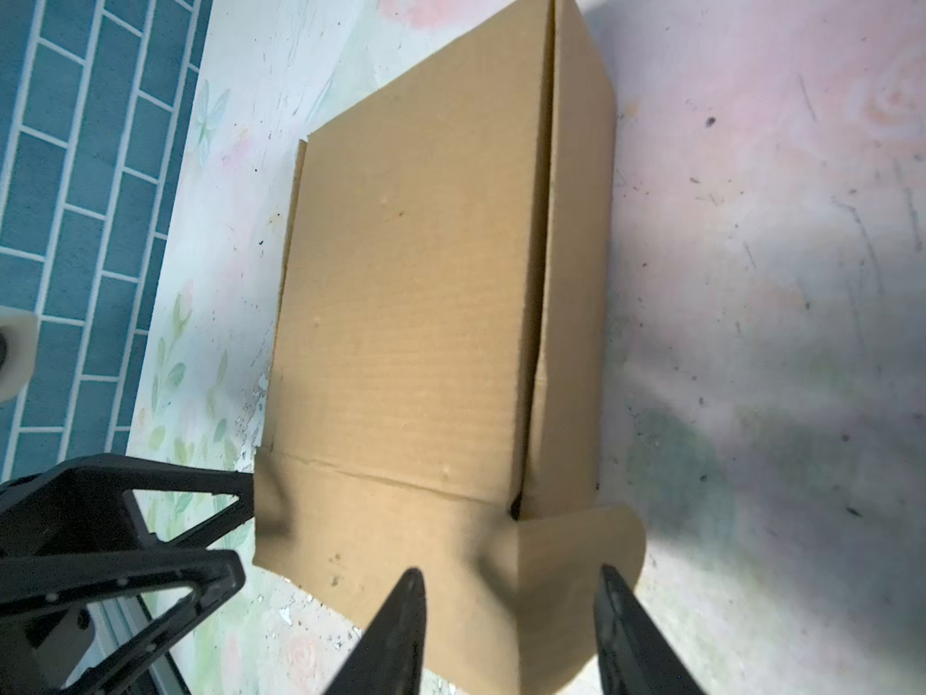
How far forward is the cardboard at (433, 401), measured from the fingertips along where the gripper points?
1.8 in
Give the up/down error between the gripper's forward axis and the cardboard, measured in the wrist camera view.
0.8 in up
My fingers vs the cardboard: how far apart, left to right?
0.8 in left
